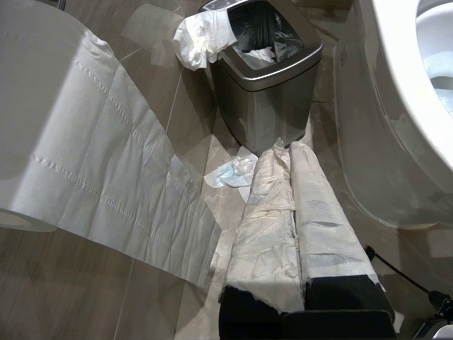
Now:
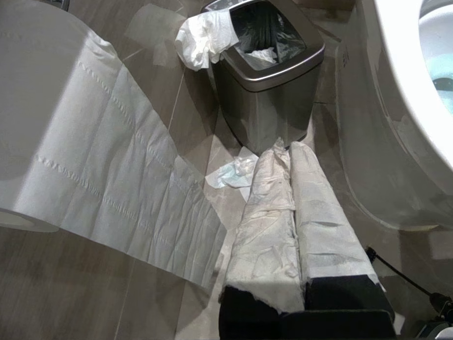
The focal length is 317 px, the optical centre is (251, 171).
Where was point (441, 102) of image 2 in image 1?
[438, 101]
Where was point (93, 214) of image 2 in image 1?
[91, 214]
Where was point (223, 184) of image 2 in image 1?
[221, 183]
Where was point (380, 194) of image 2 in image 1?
[379, 193]
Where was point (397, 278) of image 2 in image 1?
[396, 276]
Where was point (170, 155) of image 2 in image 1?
[167, 154]
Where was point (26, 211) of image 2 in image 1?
[23, 210]
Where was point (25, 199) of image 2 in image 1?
[22, 198]
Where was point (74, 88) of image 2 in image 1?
[71, 87]
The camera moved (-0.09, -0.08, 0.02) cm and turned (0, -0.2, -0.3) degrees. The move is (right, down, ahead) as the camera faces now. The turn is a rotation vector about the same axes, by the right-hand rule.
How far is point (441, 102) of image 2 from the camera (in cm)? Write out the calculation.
Match in image 1: (438, 101)
Lens distortion: small
Corrected for the turn = (438, 101) rotated by (0, 0.2, 0.3) degrees = (440, 102)
Parallax in x = 440 - 441 = -1 px, too small to triangulate
Estimated depth: about 36.9 cm
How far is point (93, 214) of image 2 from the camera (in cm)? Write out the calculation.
Match in image 1: (91, 214)
Lens distortion: small
Corrected for the turn = (91, 214) rotated by (0, 0.2, 0.3) degrees = (92, 213)
Parallax in x = 92 - 93 = -1 px, too small to triangulate
Estimated depth: about 18.3 cm
